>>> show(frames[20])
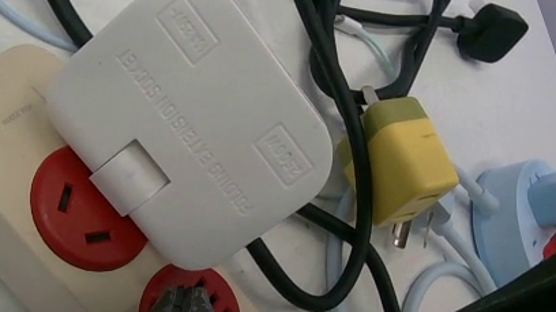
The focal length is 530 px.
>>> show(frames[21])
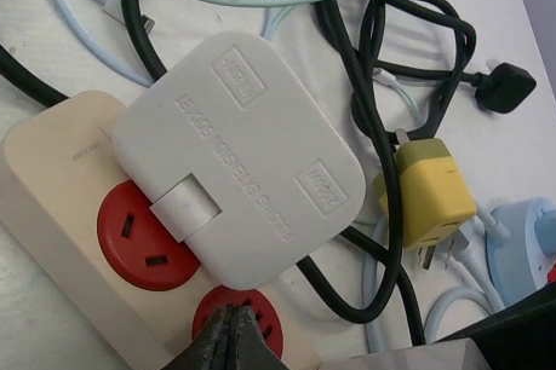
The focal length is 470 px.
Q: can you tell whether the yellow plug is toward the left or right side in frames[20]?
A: right
